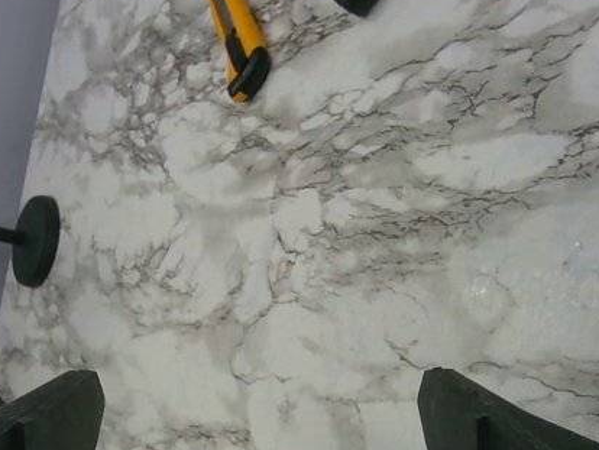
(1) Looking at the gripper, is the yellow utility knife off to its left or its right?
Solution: left
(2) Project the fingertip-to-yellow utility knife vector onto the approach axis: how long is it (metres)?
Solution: 0.330
